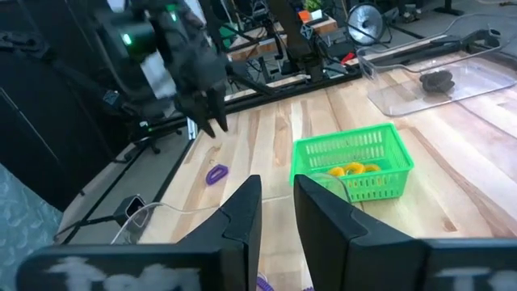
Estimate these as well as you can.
(1) How far forward of the tool tip is the green plastic basket at pixel 370,145, along the tool axis? A rough figure will do.
Solution: 29 cm
(2) Please report the left/right offset of the green plastic basket at pixel 370,145 from the gripper. A rough figure will do.
Solution: 17 cm right
(3) What distance along the pointing axis separates the jaws from the purple keychain at pixel 218,172? A rough figure will do.
Solution: 39 cm
(4) Which way is the purple keychain at pixel 218,172 from the fingertips, left or right, and how far? A rough figure will do.
Solution: 9 cm left
